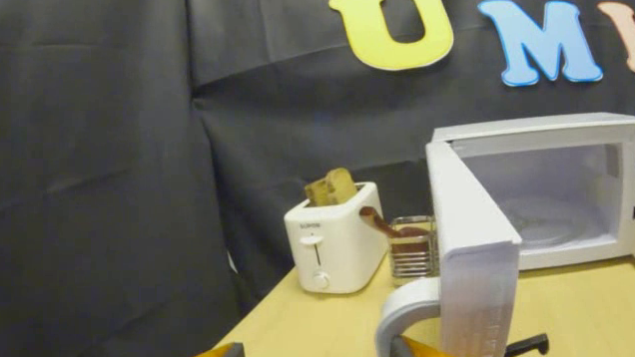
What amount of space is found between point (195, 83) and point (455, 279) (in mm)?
1003

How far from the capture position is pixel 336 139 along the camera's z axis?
34.04 inches

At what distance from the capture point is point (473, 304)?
11.2 centimetres

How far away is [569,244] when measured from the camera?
43.2 centimetres

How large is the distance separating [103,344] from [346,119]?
90.9 cm

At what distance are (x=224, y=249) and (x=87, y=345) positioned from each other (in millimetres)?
531

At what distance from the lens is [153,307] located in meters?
0.67

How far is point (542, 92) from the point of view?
711 millimetres

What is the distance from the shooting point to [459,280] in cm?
11.2

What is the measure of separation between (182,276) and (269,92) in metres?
0.64

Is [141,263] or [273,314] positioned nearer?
[273,314]

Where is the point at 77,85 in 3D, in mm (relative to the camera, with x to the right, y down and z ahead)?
(-577, -275, 583)

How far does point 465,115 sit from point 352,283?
58.9 cm

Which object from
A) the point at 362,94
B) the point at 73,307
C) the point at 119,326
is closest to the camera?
the point at 73,307

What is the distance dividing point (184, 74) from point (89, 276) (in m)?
0.71

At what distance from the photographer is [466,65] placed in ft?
2.53

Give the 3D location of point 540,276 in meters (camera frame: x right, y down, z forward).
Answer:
(0.386, 0.181, 0.426)

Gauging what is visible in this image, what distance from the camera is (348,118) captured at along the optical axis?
0.85 m

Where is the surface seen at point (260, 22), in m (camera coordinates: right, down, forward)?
(-0.178, -0.570, 0.895)

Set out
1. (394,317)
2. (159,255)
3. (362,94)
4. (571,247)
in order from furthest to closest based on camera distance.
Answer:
(362,94) > (159,255) > (571,247) > (394,317)

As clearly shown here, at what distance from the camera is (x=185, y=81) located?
2.928 ft

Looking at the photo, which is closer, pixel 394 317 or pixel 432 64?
pixel 394 317

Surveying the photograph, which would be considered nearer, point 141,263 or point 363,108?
point 141,263
